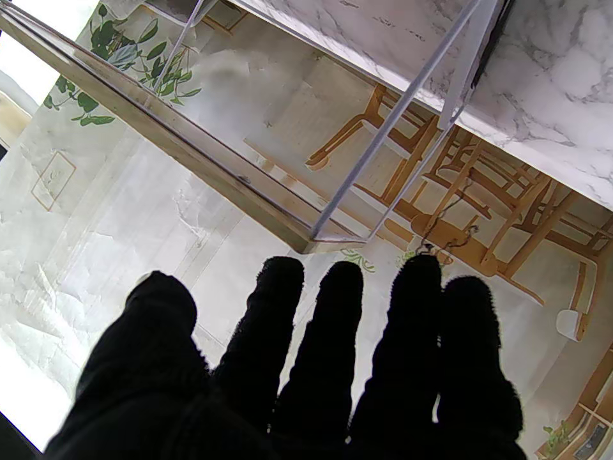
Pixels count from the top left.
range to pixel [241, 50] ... 31 in
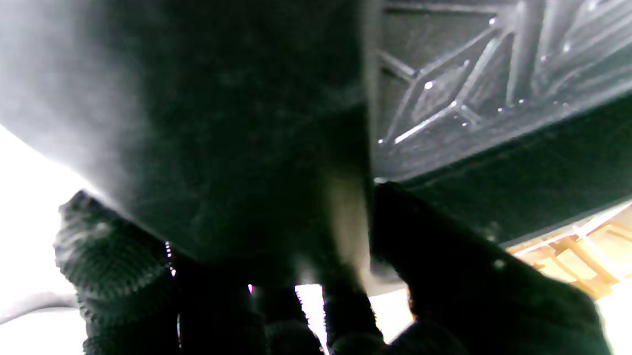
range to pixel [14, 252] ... 5 in
